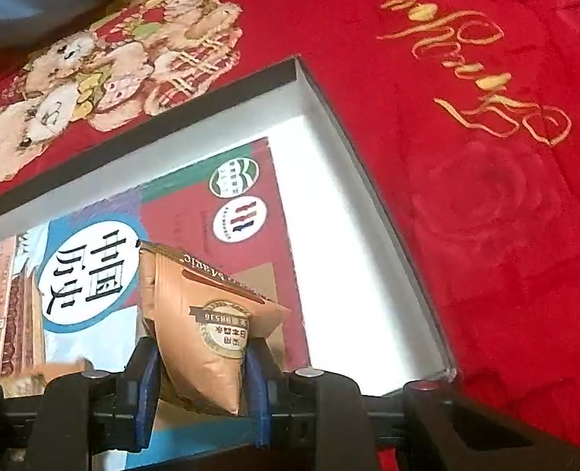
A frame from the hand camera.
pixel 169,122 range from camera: 31.3cm.
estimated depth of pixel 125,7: 56.5cm.
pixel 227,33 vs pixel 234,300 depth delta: 29.6cm.
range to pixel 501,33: 30.9cm.
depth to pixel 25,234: 33.3cm.
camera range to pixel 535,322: 18.7cm.
